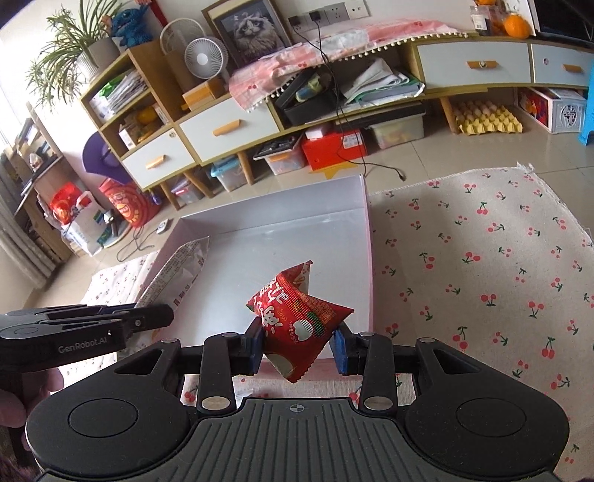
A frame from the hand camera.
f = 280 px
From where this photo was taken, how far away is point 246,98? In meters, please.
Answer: 0.840
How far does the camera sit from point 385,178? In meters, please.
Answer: 0.854
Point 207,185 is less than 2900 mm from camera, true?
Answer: Yes.
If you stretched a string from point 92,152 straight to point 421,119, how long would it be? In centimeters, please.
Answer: 150.6
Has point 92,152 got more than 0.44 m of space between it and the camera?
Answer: Yes.
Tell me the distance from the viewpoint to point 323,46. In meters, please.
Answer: 0.726
